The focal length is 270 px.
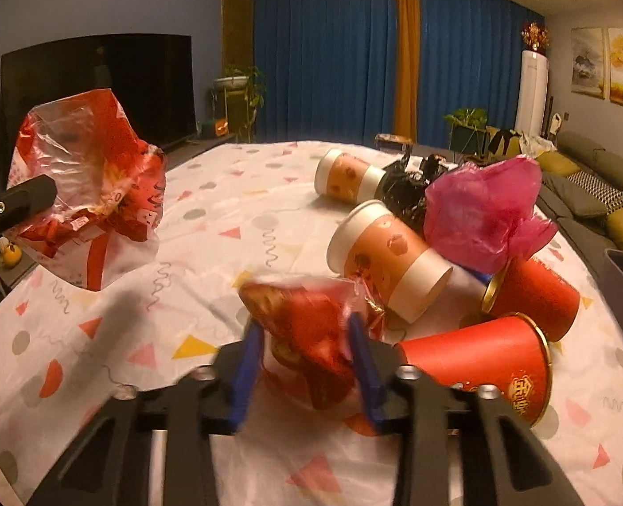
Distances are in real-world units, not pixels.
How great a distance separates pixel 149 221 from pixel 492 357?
20.2 centimetres

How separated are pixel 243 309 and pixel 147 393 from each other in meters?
0.137

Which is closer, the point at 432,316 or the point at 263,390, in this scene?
the point at 263,390

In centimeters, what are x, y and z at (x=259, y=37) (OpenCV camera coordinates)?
(-59.8, -258.2, 249.8)

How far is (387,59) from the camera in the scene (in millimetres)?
2405

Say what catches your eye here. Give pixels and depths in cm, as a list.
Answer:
- crumpled red wrapper (297, 303): 10.8 cm
- tablecloth (218, 196): 37.8 cm
- black bag (408, 188): 24.1 cm
- pink plastic bag (484, 214): 16.7 cm

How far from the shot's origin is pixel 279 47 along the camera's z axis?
2.543 metres

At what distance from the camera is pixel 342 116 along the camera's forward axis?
9.505 ft

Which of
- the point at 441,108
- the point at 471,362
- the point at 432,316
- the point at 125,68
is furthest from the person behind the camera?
the point at 441,108

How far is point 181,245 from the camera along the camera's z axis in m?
0.275

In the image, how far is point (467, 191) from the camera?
0.168 meters

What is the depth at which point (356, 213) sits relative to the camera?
0.195 m

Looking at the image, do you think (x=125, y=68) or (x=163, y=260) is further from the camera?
(x=125, y=68)

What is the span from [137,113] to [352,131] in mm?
2371

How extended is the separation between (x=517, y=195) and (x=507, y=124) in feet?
11.392

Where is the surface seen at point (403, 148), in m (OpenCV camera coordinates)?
(0.589, -0.665, 1.587)

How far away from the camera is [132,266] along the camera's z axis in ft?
0.565

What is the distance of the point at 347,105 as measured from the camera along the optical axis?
2808 millimetres
